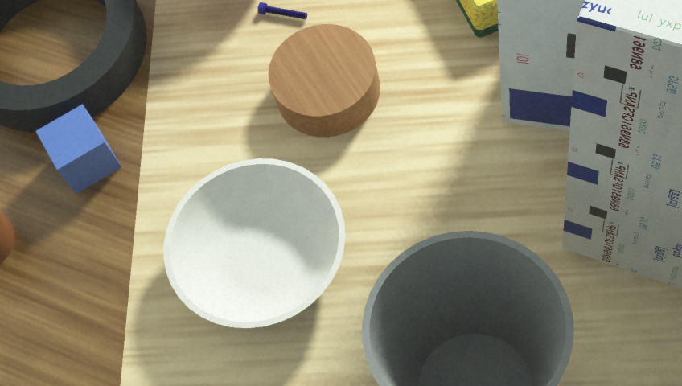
Need depth of the cylinder near [325, 80] from the camera. (in cm) Roughly is fine. Digits only.
Answer: 59
Give me the depth of the bolt near [280, 11]. (in cm) Roughly is fine. Digits only.
Answer: 63
How far is the bowl near [254, 243] away from the point at [570, 78]? (in cm) Roughly is fine. Digits only.
Answer: 17
The point at [350, 105] — depth? (in cm) Roughly is fine. Digits only.
Answer: 58
The bolt near [280, 11] to the block near [78, 149], how far? (in cm) Roughly is fine. Digits only.
Answer: 14
How far from the camera would you say the point at [570, 78] is? (in cm) Roughly is fine. Digits only.
Answer: 54
Please report the distance between the lens and the bowl near [254, 243]. (in cm) Roughly is fine. Digits only.
Answer: 57
